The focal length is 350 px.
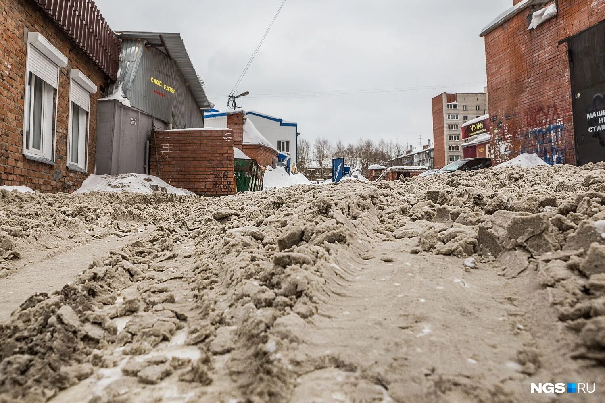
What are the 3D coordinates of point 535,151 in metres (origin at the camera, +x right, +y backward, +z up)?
(6.30, -9.52, 1.35)

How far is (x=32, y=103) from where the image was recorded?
555cm

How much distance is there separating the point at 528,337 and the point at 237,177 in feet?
29.6

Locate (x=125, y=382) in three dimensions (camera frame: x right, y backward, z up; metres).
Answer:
(-0.63, -1.25, -0.65)

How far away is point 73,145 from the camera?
683 cm

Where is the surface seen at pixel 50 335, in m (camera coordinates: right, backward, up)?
(-1.04, -1.44, -0.55)

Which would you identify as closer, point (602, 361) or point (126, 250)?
point (602, 361)

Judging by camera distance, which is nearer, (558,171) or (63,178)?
(558,171)

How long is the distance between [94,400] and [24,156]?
5.42m

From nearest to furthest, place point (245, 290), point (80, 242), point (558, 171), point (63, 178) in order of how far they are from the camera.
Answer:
point (245, 290) < point (80, 242) < point (558, 171) < point (63, 178)

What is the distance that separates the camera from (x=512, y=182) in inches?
159

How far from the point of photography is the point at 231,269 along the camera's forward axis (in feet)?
6.93

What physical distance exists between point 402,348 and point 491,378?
0.91ft

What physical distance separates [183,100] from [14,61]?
23.9ft

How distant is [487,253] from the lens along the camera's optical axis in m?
2.01

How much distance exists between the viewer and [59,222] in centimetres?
384

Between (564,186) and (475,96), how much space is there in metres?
53.5

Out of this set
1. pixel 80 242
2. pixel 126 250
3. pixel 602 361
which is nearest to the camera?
pixel 602 361

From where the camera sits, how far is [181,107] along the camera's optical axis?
1184 cm

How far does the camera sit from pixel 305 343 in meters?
1.32

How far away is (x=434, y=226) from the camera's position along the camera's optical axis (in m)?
2.57

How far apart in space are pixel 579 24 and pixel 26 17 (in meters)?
11.2

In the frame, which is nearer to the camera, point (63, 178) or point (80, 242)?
point (80, 242)
